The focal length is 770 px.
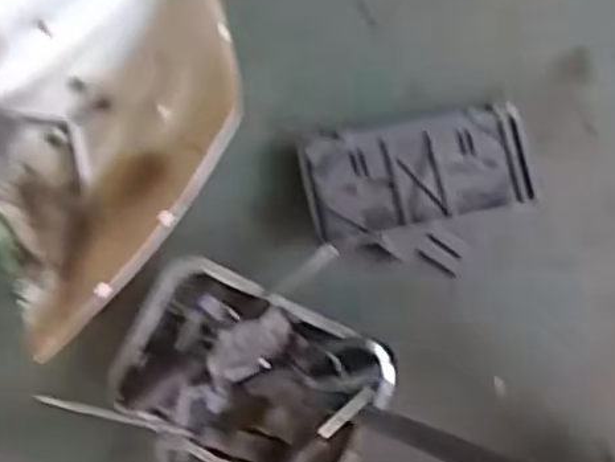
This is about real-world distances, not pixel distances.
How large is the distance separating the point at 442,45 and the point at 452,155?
0.139 metres

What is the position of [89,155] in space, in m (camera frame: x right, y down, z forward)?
(-0.264, -0.091, 0.900)

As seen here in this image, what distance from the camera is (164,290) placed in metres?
0.898

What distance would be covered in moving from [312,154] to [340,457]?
36.2cm

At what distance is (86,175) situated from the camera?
892 millimetres

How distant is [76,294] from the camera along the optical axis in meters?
0.836

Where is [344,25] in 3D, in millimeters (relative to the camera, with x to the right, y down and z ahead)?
(43, -263, 1010)

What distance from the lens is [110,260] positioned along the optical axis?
861 millimetres

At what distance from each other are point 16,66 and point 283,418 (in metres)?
0.531

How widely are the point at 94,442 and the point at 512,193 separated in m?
0.599

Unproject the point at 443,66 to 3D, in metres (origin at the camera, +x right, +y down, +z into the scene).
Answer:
(0.165, -0.204, 1.000)

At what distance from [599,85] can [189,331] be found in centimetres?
59.4

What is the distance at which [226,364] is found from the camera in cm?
90.8

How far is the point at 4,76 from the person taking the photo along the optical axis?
892 millimetres

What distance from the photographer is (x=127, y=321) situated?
0.886 m

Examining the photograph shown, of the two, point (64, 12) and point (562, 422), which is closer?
point (64, 12)

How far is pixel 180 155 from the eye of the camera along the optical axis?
0.899 m

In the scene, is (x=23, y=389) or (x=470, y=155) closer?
(x=23, y=389)

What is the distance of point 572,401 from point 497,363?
0.326 ft

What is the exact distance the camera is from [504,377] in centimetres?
99.3
